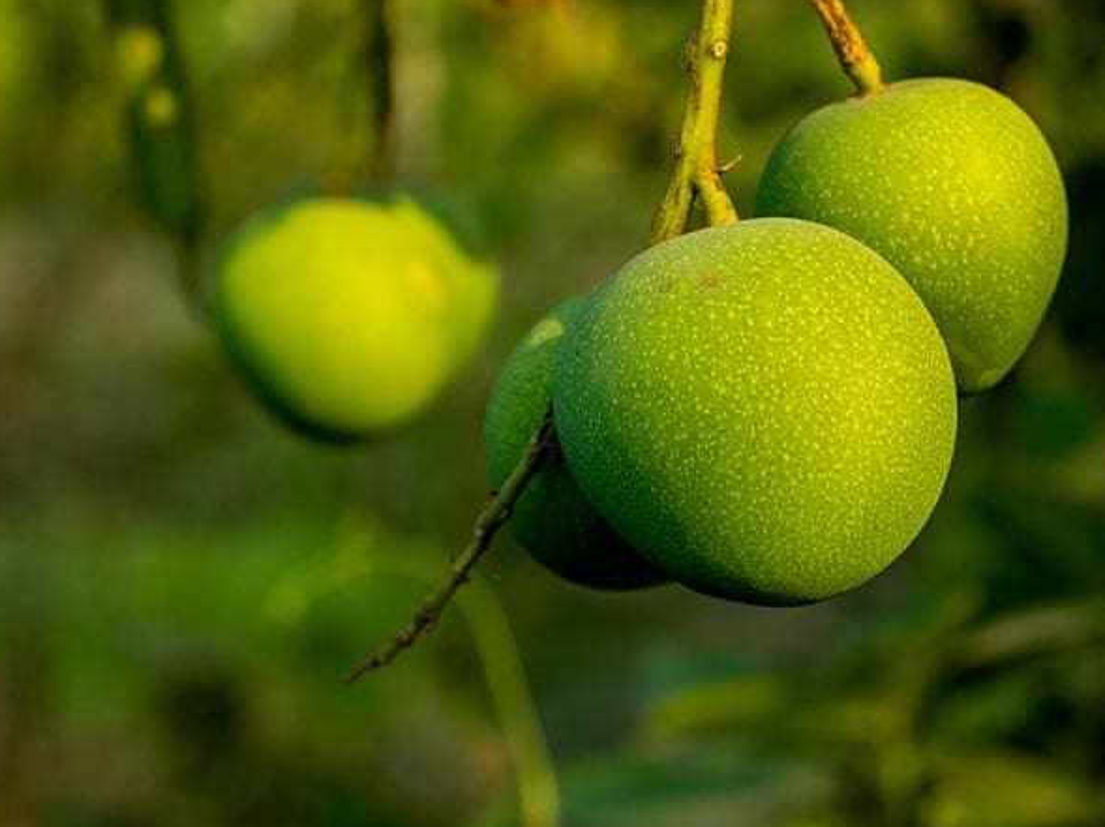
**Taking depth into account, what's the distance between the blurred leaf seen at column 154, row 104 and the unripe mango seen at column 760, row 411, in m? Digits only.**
0.295

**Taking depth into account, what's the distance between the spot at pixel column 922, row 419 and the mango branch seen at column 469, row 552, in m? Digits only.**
0.089

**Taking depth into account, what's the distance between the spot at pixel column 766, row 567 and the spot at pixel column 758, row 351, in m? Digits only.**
0.041

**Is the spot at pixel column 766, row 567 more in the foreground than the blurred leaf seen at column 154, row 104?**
yes

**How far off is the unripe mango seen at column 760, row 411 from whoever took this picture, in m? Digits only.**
0.547

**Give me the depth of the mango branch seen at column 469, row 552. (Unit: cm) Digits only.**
54.2

